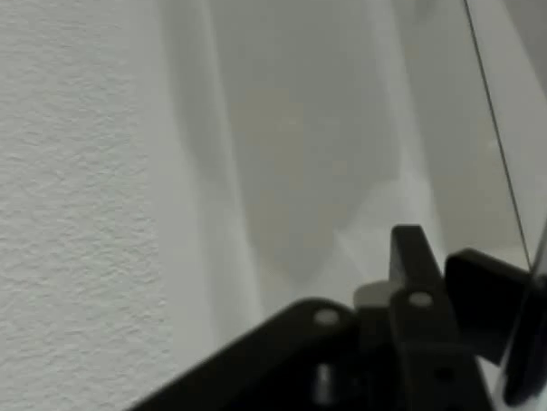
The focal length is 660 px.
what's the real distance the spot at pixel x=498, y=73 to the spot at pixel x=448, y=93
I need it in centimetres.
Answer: 1.9
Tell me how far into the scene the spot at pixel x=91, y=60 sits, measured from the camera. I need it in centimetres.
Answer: 33.9
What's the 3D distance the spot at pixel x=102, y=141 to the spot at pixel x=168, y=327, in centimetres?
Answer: 9.7
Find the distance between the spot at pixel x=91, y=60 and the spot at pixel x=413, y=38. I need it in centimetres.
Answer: 18.2
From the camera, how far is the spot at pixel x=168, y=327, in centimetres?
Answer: 32.2
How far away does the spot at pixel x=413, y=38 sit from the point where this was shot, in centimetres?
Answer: 22.3
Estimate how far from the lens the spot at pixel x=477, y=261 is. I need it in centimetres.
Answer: 14.2
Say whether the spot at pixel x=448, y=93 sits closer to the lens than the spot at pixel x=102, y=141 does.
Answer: Yes
